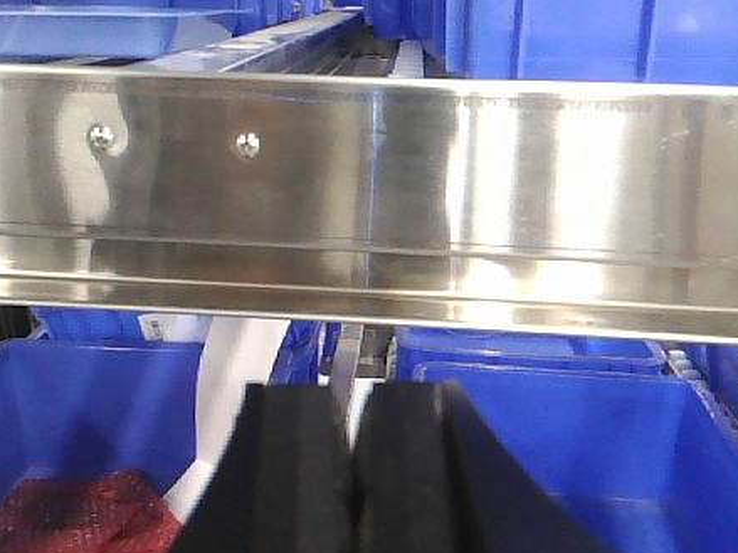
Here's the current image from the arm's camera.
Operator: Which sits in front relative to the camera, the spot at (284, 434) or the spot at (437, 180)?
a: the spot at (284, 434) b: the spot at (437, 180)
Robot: a: the spot at (284, 434)
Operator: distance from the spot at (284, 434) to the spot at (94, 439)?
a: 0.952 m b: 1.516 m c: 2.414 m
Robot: a: 0.952 m
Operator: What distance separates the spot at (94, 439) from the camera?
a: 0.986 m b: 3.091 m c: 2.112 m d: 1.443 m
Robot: a: 0.986 m
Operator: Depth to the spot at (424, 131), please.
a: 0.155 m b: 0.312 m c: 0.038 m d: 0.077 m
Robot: b: 0.312 m
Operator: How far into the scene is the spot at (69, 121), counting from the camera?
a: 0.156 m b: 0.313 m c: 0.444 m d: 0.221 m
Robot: b: 0.313 m
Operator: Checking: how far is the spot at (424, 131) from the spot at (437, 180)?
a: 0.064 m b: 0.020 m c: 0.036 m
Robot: b: 0.020 m
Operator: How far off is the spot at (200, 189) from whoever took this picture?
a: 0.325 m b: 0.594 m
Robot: a: 0.325 m
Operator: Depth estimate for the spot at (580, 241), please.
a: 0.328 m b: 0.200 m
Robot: a: 0.328 m
